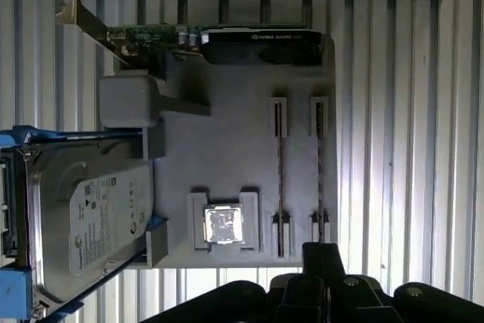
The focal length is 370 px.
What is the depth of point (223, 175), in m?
0.343
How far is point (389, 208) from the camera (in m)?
0.351
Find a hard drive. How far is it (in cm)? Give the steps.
Location: (79, 196)
Edge pixels: (74, 141), (81, 292)
Apparent span = sqrt((81 - 74)^2 + (292 - 141)^2) = 151 px
Physical span: about 9.8 cm
Distance from the camera = focal length * physical span / apparent span = 370 * 9.8 / 151 = 24.0 cm
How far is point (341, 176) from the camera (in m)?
0.348
